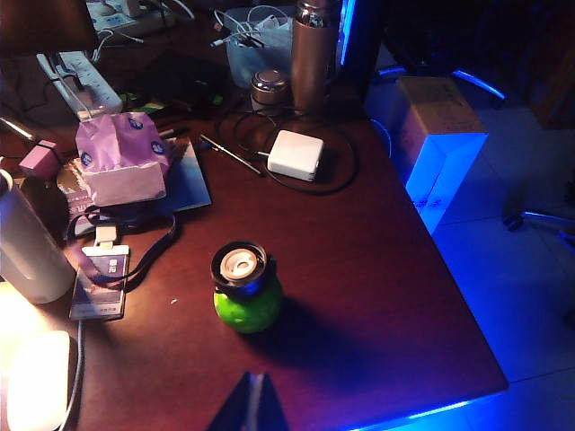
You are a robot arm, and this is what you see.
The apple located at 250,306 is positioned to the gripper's left.
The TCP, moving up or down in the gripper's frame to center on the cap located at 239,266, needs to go 18.0 cm down.
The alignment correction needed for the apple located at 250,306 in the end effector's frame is 4.4 cm left and 23.0 cm down.
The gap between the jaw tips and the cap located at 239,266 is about 34.7 cm.
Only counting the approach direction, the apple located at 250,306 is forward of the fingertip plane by 28.5 cm.
